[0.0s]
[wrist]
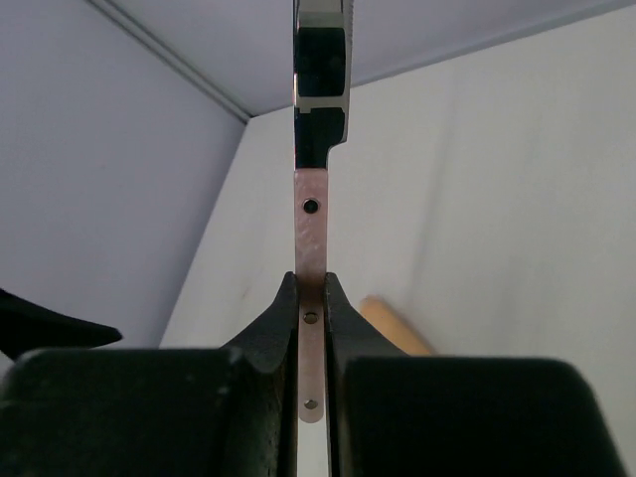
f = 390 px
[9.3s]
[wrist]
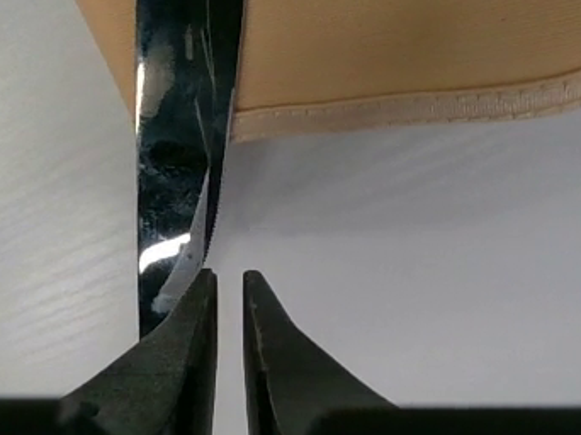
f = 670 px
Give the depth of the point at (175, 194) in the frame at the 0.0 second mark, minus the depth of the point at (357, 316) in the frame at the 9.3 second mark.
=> 22.9 inches
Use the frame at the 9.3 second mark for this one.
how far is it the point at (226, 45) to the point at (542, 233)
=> 3.8 inches
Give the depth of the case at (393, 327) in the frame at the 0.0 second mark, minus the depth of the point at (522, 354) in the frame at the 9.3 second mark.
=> 7.7 inches
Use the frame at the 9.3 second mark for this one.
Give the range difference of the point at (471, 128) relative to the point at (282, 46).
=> 1.3 inches
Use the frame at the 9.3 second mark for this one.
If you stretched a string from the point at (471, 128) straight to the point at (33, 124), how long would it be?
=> 3.6 inches
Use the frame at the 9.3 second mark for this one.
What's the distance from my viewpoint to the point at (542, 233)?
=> 6.5 inches
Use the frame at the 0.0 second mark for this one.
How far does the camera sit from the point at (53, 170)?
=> 24.3 inches
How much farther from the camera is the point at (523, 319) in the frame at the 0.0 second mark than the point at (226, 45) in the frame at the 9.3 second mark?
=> 9.5 inches
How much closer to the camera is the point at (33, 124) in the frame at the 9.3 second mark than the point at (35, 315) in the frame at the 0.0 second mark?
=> 5.5 inches
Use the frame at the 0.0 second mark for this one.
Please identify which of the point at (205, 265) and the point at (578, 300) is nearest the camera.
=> the point at (578, 300)
